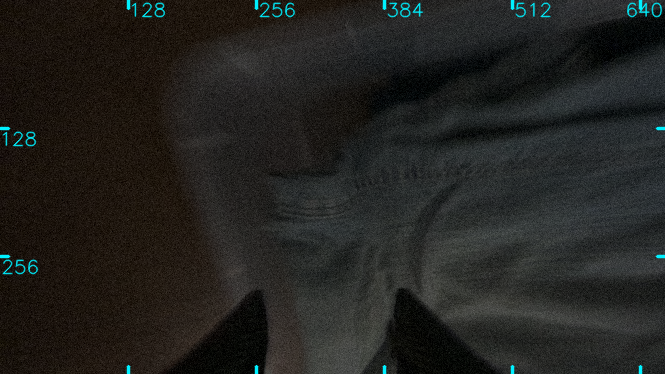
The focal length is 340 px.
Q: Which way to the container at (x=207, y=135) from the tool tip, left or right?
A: Left
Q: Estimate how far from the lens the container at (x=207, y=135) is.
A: ~27.3cm
